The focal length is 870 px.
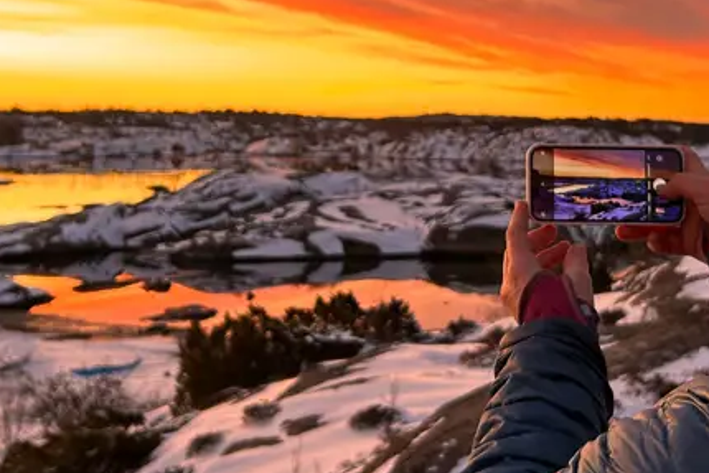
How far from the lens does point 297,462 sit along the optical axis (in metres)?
9.16

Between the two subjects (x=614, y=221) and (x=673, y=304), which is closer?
(x=614, y=221)

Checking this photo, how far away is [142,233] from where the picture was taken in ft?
143

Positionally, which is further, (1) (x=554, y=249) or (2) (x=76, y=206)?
(2) (x=76, y=206)

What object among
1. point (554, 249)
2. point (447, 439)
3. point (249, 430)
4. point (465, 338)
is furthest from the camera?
point (465, 338)

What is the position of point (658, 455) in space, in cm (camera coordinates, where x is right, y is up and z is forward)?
(36, -25, 103)

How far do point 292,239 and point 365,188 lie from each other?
25130 mm

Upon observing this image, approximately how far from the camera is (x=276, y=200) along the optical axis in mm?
56250

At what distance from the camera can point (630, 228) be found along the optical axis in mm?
2147

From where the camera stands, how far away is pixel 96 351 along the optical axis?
21.1 metres

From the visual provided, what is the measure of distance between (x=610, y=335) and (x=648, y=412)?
418 inches

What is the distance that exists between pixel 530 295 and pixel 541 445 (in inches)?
12.4

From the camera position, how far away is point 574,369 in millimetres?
1569

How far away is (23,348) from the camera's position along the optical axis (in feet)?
70.5

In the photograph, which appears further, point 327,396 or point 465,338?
point 465,338

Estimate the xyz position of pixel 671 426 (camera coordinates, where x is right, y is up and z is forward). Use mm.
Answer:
(378, -222, 1042)

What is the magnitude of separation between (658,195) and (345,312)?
1822 cm

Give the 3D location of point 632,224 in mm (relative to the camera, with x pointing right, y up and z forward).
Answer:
(692, 30, 2126)

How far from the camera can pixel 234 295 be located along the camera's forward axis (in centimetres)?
3044

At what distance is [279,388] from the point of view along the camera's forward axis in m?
13.2

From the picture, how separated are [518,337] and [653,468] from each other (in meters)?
0.61

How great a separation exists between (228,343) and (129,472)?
511 cm

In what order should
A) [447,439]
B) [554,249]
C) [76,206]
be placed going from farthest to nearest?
[76,206]
[447,439]
[554,249]
